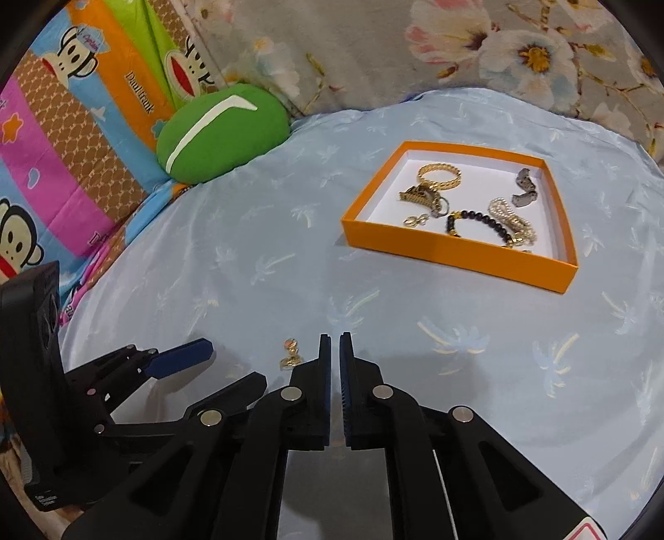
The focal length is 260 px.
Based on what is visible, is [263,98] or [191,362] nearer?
[191,362]

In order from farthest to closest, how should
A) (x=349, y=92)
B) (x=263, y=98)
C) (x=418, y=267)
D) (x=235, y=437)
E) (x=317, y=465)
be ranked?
1. (x=263, y=98)
2. (x=349, y=92)
3. (x=418, y=267)
4. (x=317, y=465)
5. (x=235, y=437)

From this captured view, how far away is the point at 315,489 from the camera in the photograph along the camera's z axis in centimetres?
11.4

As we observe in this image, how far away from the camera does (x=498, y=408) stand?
0.117m

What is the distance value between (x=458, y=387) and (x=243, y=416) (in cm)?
12.6

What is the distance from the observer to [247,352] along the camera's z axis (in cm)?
19.3

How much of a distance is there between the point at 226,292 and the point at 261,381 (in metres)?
0.135

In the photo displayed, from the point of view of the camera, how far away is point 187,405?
0.170 metres

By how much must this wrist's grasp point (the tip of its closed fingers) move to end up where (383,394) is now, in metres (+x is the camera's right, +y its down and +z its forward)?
(0.015, 0.000, -0.054)

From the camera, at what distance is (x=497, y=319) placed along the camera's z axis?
0.156m

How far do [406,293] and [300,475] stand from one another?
15.0 cm

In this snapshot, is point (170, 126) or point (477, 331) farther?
point (170, 126)

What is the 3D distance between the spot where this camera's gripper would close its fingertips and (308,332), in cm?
6.6

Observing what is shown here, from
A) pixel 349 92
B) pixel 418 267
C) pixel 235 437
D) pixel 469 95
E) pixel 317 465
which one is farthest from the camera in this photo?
pixel 349 92

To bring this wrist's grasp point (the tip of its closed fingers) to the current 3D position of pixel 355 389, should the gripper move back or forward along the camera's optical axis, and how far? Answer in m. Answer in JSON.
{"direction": "back", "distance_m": 0.047}

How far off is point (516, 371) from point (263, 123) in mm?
658

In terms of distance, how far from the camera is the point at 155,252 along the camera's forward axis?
368 mm

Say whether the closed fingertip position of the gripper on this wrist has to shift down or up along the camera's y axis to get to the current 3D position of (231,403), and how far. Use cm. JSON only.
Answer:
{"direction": "down", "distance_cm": 3.0}

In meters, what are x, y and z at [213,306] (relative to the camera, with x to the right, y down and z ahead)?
(-0.121, 0.027, 0.239)

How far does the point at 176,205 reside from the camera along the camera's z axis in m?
0.498

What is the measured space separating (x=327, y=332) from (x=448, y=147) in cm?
29.5

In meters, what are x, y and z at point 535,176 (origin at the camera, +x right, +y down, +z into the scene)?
(0.268, -0.137, 0.244)

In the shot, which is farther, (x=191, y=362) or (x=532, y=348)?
(x=191, y=362)

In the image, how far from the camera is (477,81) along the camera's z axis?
13.38 inches

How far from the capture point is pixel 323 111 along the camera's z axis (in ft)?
1.804

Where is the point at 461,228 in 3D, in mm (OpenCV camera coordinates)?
(123, -49, 223)

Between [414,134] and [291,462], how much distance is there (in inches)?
18.64
